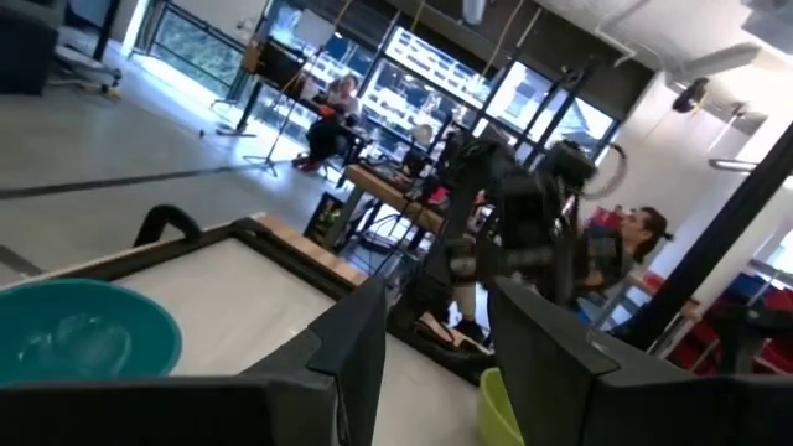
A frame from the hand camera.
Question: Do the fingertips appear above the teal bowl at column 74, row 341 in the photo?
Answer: yes

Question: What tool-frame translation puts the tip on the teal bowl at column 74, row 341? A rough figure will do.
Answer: 32 centimeters to the left, 18 centimeters down, 22 centimeters forward

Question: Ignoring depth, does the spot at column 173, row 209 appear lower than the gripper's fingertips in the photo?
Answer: no

